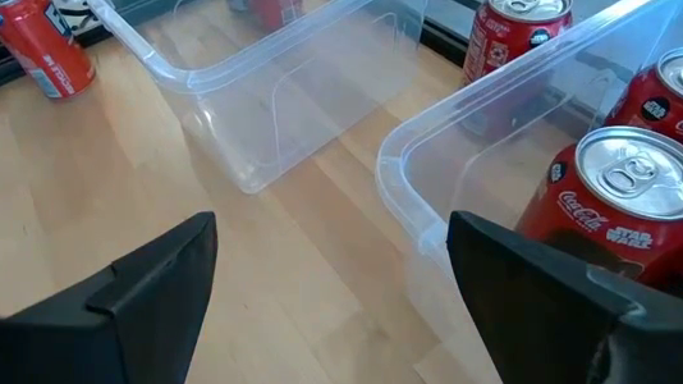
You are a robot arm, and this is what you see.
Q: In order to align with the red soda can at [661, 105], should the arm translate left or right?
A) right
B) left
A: A
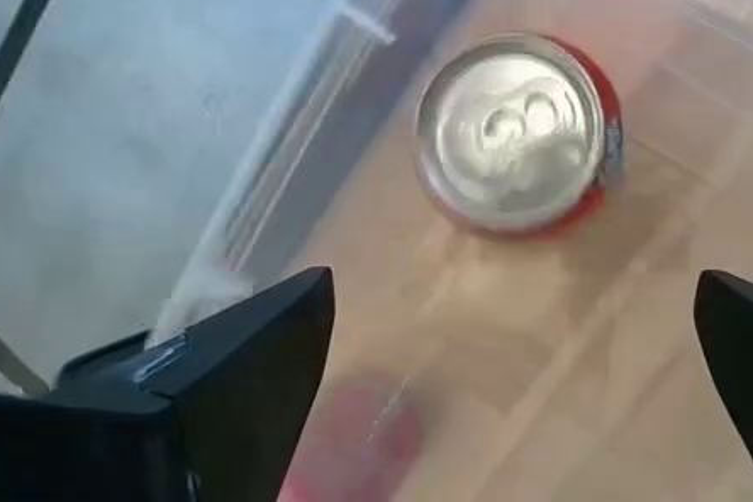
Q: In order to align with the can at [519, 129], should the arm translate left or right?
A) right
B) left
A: A
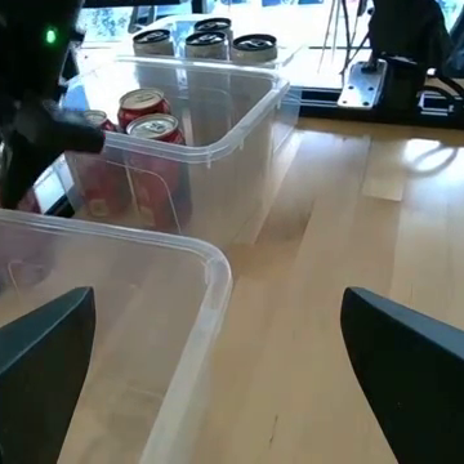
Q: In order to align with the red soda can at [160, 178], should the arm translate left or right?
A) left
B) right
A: A
